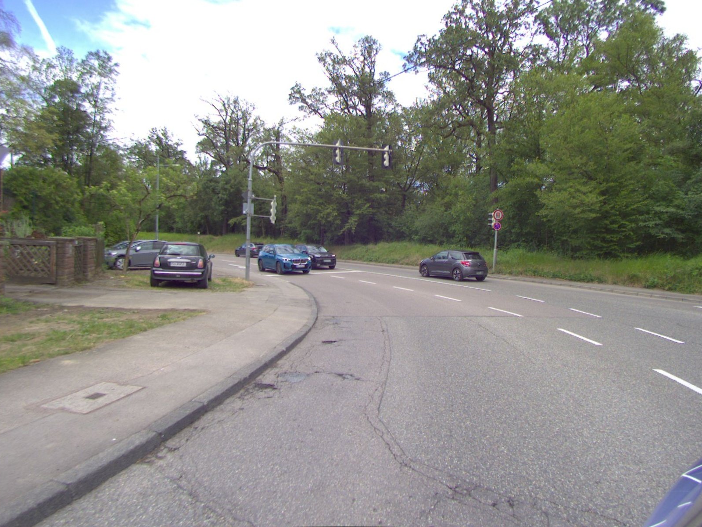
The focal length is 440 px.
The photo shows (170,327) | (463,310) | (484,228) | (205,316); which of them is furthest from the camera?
(484,228)

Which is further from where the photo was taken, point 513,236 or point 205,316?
point 513,236

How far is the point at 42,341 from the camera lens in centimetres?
558

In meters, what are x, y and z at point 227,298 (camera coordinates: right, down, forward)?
(-3.11, 0.85, 10.98)

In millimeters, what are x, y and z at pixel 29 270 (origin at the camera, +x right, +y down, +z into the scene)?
(-9584, 191, 12887)

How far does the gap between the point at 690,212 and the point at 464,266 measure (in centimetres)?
1019

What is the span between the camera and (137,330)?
6.58 m

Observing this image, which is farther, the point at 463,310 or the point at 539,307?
the point at 539,307

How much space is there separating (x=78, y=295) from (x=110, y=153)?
1040 inches

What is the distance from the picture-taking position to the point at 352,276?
70.4 feet

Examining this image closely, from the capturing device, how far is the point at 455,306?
11.9 metres

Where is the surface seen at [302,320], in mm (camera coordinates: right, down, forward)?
(-989, 1116, 8817)

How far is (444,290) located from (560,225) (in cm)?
1545

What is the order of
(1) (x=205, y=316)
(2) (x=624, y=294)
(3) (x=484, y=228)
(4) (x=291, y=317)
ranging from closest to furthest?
(1) (x=205, y=316)
(4) (x=291, y=317)
(2) (x=624, y=294)
(3) (x=484, y=228)

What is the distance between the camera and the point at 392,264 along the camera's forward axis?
30.6 meters

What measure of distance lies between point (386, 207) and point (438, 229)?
10.6 m

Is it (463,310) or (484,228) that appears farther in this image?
(484,228)

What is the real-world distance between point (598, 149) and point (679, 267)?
7053mm

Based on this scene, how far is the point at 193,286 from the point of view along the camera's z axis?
45.1 feet

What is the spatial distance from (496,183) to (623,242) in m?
14.2

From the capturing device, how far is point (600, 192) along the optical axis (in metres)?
20.8

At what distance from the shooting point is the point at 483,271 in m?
20.6

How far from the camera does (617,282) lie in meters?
19.0
